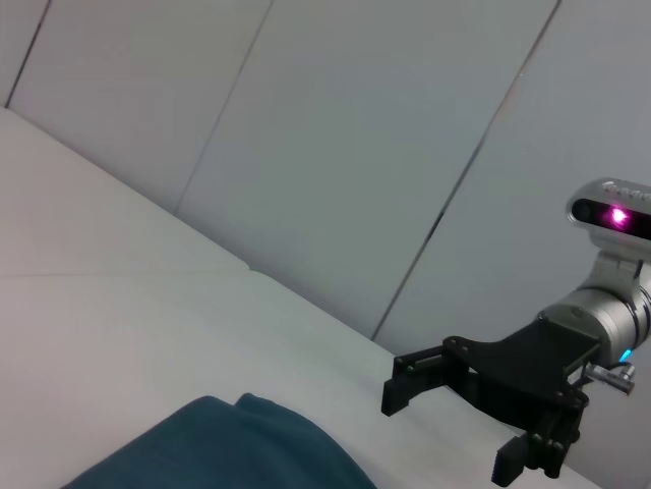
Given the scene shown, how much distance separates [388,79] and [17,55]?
25.95 inches

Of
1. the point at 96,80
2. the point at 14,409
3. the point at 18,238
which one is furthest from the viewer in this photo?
the point at 96,80

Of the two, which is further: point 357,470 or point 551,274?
point 551,274

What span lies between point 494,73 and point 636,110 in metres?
0.178

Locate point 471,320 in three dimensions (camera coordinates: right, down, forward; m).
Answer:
(0.207, 0.097, 0.846)

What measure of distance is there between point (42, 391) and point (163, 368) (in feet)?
0.374

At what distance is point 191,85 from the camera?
39.37 inches

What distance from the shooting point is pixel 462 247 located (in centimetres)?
84.8

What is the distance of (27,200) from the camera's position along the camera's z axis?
71.9 cm

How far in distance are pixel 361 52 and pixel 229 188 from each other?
0.952 ft

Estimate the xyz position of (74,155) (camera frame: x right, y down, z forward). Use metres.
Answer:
(-0.408, -0.156, 1.043)

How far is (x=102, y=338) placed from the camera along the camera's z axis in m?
0.491

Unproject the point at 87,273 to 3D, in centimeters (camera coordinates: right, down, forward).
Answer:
(-22.3, 2.4, 60.2)

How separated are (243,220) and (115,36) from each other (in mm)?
387

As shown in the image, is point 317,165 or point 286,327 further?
point 317,165

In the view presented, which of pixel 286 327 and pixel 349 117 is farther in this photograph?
pixel 349 117

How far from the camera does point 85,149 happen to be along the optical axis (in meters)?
1.078

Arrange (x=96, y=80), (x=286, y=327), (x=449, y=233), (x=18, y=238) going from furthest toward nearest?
(x=96, y=80)
(x=449, y=233)
(x=286, y=327)
(x=18, y=238)

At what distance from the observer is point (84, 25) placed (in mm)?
1062

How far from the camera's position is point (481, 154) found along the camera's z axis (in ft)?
2.744

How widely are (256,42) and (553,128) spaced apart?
1.494 feet

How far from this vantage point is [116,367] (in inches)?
18.11

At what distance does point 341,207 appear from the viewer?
0.912 meters
